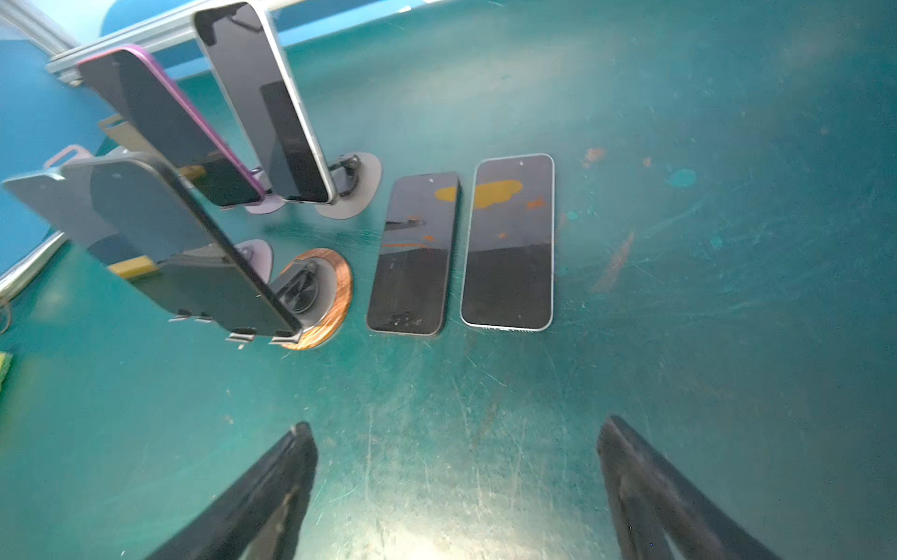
I'm trying to aim at the phone @ (194,243) — tell me the sideways and up/down shift. (Unit: cm) No need to be exact. Say it as you would aloud.
=> Left by fifteen centimetres / up by one centimetre.
How far do I need to slide sideways to line up with the wood-rimmed stand @ (334,295) (cm)? No need to be exact. Say it as you would aloud.
=> Left by eleven centimetres.
The phone @ (194,243): how far in front of the fingers, along the direction the hand points (cm)? No need to be exact. Say it as you would aloud.
=> Eleven centimetres.
